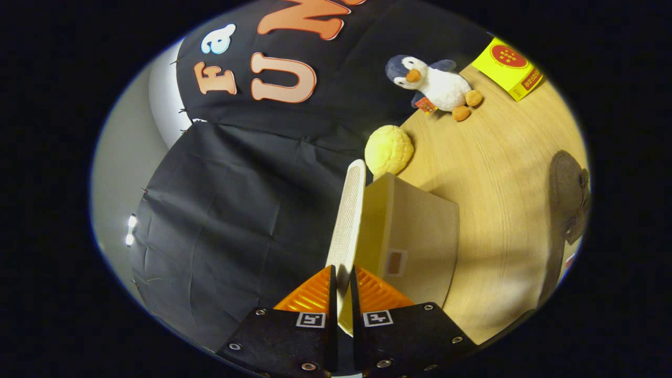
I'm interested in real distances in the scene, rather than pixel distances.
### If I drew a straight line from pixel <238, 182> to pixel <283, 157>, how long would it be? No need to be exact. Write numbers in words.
Three hundred six millimetres

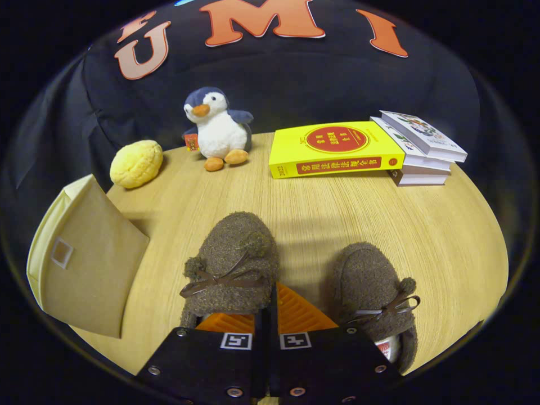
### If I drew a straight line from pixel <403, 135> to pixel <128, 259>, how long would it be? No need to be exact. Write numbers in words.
Six hundred eighteen millimetres

